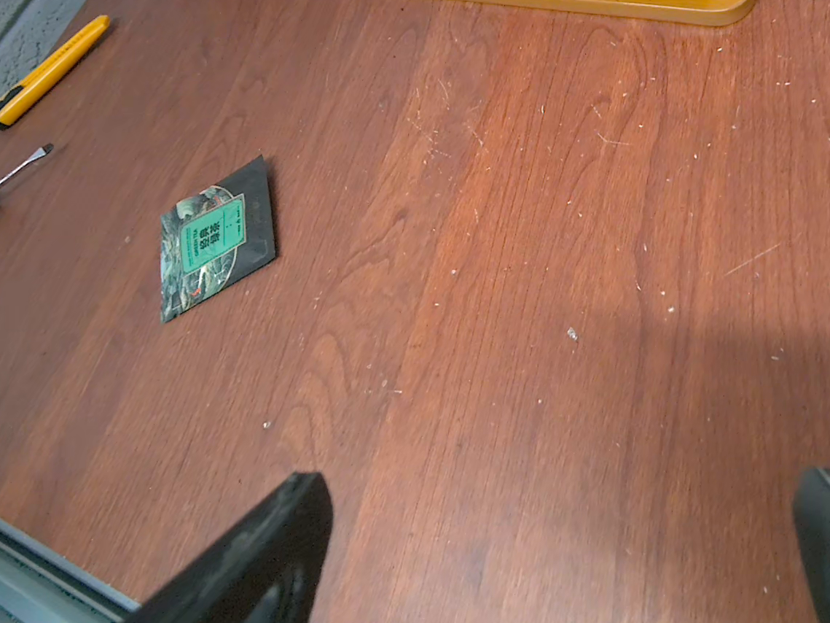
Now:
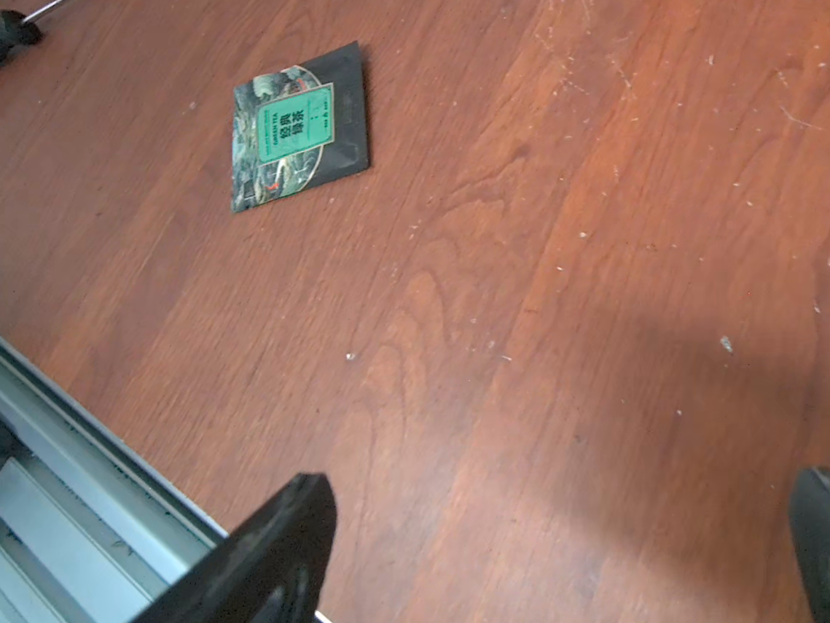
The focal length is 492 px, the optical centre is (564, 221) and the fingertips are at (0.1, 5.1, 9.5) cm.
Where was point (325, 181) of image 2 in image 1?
[240, 277]
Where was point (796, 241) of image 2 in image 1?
[618, 237]
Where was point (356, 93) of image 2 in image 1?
[263, 197]
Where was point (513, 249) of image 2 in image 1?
[398, 298]
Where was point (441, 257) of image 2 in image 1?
[340, 319]
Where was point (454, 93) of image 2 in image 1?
[344, 180]
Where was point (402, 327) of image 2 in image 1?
[310, 387]
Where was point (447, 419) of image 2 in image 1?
[351, 458]
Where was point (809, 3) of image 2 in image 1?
[611, 50]
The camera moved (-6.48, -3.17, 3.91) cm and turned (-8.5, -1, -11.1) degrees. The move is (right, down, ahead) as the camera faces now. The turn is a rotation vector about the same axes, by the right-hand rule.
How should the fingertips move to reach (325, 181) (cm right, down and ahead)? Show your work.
Same point in image 1: (240, 277)
Lens distortion: small
Corrected for the turn = (240, 277) rotated by (8.5, 1, 11.1) degrees = (253, 142)
Shift in x = 253 - 325 = -72 px
Pixels from centre = 253 - 564 = -311 px
Depth = (focal length * move right - pixels from centre * move ahead) / shift = (492 * (-6.48) - (-311) * 3.91) / (-72) = (-3188.16 - (-1216.01)) / (-72) = -1972.15 / (-72) = 27.4 cm
Right of the camera = (x - centre x) * depth / focal length = (325 - 564) * 27.4 / 492 = -13.3 cm
Down from the camera = (y - centre y) * depth / focal length = (181 - 221) * 27.4 / 492 = -2.2 cm
From the fingertips = (right, down, depth) - fingertips = (-13.3, -2.2, 27.4) - (0.1, 5.1, 9.5) = (-13.4, -7.3, 17.9) cm
Between the fingers? no
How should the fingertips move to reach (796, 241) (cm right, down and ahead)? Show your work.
Same point in image 1: (618, 237)
Lens distortion: small
Corrected for the turn = (618, 237) rotated by (8.5, 1, 11.1) degrees = (630, 175)
Shift in x = 630 - 796 = -166 px
Pixels from centre = 630 - 564 = 66 px
Depth = (focal length * move right - pixels from centre * move ahead) / shift = (492 * (-6.48) - 66 * 3.91) / (-166) = (-3188.16 - 258.06) / (-166) = -3446.22 / (-166) = 20.8 cm
Right of the camera = (x - centre x) * depth / focal length = (796 - 564) * 20.8 / 492 = 9.8 cm
Down from the camera = (y - centre y) * depth / focal length = (241 - 221) * 20.8 / 492 = 0.8 cm
From the fingertips = (right, down, depth) - fingertips = (9.8, 0.8, 20.8) - (0.1, 5.1, 9.5) = (9.7, -4.3, 11.3) cm
Between the fingers? no
